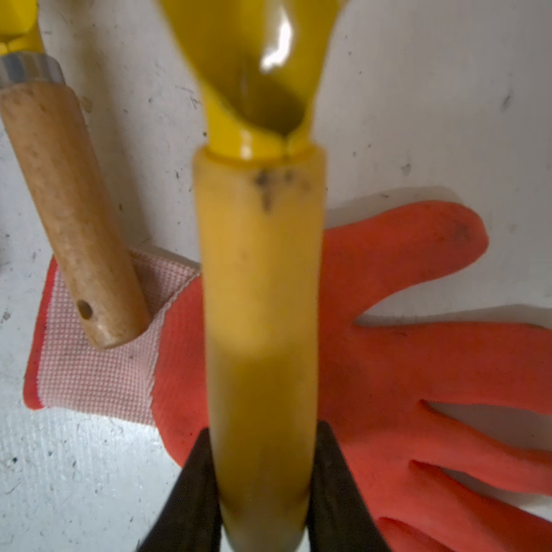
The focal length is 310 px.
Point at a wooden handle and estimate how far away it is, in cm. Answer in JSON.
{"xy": [41, 113], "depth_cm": 9.2}
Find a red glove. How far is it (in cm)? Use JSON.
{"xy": [464, 363], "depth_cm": 11.5}
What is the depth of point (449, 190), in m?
0.118
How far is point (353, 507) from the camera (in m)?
0.060
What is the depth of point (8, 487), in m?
0.138
